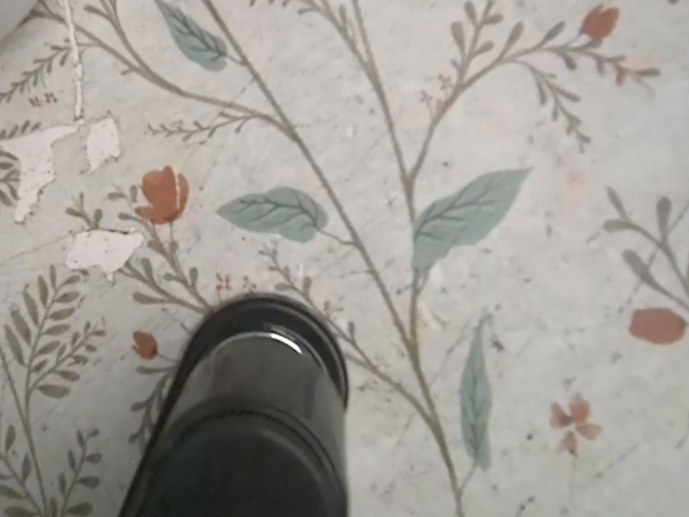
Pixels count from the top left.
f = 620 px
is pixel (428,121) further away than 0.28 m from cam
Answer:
No.
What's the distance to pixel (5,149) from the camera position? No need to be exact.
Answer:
0.13 m.
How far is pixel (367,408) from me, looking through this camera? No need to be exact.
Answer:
0.15 m.
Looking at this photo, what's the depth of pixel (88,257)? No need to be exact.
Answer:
0.14 m.
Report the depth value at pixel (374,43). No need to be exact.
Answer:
0.15 m.
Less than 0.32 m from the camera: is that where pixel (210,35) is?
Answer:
Yes.
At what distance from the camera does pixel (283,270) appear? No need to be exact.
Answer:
0.14 m.
